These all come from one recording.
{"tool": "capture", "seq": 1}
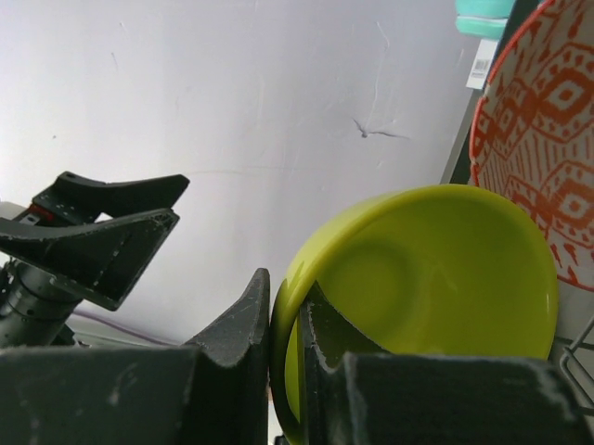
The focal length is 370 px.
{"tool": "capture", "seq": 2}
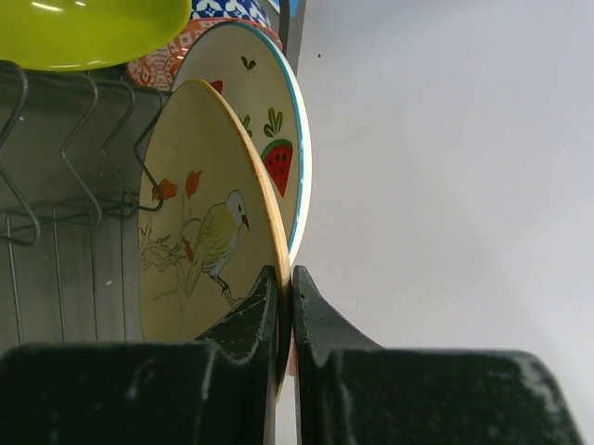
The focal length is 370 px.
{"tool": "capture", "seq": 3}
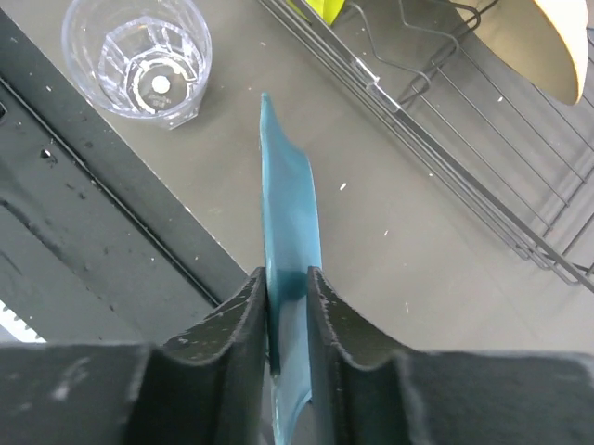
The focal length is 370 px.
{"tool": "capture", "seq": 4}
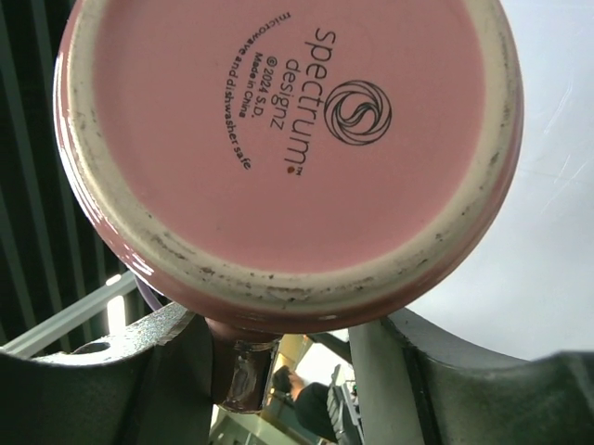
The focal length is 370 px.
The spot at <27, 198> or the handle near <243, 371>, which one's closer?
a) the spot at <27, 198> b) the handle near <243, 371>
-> b)
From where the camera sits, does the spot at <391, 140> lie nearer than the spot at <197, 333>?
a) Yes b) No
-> a)
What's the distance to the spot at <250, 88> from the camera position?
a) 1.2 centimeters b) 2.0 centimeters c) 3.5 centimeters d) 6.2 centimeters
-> d)
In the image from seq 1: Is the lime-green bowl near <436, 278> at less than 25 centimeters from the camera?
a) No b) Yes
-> b)
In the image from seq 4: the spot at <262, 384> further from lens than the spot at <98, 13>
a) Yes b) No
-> a)
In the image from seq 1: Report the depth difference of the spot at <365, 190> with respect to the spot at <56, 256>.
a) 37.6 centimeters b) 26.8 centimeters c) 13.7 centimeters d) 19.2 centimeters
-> a)
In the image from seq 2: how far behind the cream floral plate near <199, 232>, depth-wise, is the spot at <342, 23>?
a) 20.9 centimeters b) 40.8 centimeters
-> b)
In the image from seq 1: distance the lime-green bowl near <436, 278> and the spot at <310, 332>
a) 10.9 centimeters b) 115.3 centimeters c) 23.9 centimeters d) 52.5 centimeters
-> a)
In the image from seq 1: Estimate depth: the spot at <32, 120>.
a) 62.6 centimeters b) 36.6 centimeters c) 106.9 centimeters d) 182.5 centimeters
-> a)
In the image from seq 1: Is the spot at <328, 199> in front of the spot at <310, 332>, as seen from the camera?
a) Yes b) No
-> b)
